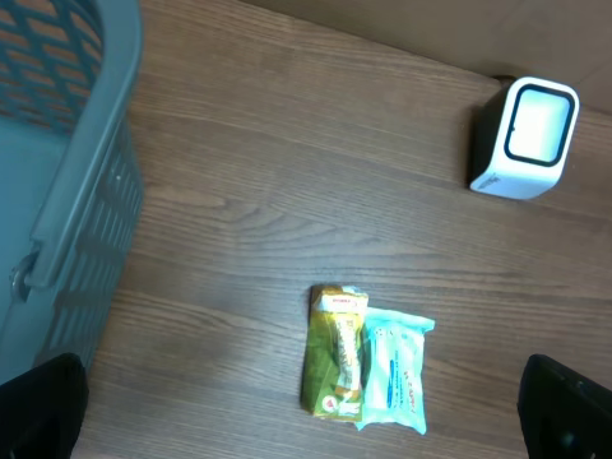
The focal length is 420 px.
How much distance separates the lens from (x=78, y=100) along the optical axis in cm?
33.6

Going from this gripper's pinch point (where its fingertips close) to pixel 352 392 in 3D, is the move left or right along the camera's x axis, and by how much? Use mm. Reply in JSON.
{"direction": "right", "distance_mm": 49}

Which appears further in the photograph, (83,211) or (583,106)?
(583,106)

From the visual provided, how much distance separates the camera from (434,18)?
0.483 m

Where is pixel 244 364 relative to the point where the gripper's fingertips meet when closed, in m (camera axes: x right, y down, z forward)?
(-0.064, 0.111, 0.349)

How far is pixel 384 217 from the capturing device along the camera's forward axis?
1.641 feet

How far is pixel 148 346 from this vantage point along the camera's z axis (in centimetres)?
43.0

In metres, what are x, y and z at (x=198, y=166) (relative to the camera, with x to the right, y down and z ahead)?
(-0.124, -0.072, 0.471)

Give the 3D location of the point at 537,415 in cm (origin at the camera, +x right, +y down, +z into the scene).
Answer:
(4.5, 3.6, 8.2)

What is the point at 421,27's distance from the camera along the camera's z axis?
0.501 metres

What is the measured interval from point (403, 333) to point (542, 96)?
30.7cm

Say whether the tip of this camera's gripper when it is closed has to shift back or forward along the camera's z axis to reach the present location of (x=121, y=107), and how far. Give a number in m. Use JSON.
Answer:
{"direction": "forward", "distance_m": 0.095}

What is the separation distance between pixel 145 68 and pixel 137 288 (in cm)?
25.7

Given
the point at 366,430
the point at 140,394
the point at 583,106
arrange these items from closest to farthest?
the point at 140,394 < the point at 366,430 < the point at 583,106

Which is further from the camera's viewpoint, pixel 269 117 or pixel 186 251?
pixel 269 117

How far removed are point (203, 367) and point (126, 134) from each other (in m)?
0.259

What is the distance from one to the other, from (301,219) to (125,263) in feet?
0.653

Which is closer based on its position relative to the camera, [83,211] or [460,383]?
[83,211]

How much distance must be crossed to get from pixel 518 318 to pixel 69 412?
0.527 meters

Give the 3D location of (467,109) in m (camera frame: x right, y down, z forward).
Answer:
(0.211, -0.158, 0.546)

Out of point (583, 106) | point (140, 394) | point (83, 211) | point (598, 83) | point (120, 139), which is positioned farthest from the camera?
point (583, 106)

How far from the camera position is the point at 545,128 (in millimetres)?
472

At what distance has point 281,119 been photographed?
49.9 cm

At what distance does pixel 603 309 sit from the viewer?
0.531 metres

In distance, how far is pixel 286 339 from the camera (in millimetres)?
456

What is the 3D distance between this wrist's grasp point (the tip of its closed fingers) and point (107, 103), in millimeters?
155

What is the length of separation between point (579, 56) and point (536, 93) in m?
0.090
